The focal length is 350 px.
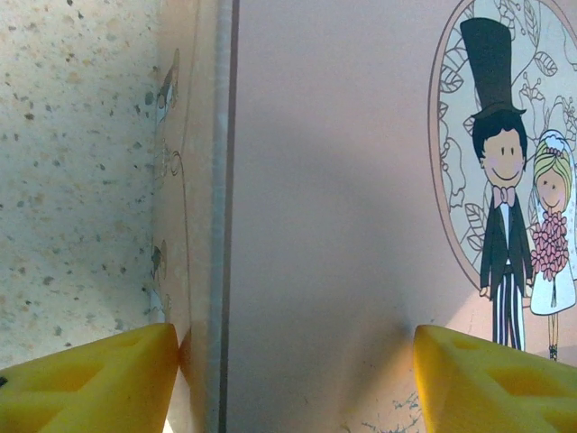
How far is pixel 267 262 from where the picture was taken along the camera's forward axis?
0.257ft

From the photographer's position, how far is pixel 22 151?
119 millimetres

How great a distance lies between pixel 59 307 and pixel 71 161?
5.2 cm

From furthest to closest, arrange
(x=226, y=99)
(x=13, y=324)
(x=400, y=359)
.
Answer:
(x=13, y=324) > (x=400, y=359) > (x=226, y=99)

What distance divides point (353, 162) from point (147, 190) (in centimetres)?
8.8

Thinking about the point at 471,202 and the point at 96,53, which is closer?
the point at 471,202

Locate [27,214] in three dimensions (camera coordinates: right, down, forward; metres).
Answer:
(-0.090, -0.001, 0.119)

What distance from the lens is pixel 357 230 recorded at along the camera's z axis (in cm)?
8.9

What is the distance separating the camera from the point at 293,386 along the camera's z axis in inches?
3.19

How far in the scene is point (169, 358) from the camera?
8.8 centimetres

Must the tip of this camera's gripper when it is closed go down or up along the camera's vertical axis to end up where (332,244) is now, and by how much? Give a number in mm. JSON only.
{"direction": "up", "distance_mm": 27}

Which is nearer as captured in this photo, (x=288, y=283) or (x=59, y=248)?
(x=288, y=283)

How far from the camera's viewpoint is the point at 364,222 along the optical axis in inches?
3.55

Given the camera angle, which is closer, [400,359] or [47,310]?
[400,359]

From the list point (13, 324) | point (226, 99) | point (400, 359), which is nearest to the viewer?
point (226, 99)

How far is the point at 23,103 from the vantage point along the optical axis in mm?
120

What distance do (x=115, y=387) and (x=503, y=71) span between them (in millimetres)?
141

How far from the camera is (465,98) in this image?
108 millimetres

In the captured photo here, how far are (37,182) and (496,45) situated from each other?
0.163 metres

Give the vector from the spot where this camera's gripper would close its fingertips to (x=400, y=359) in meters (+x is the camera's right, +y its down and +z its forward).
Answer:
(0.029, 0.005, 0.002)

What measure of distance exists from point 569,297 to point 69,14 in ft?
0.696

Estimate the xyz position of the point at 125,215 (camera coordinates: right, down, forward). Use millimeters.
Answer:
(-63, 0, 135)

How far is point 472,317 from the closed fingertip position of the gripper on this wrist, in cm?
5.6

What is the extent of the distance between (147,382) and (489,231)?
10.7 centimetres

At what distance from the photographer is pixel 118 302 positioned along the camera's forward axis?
0.133 metres

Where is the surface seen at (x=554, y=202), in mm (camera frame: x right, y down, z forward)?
(100, -5, 131)

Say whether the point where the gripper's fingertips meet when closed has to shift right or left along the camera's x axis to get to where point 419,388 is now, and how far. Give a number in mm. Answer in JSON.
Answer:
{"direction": "right", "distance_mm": 32}
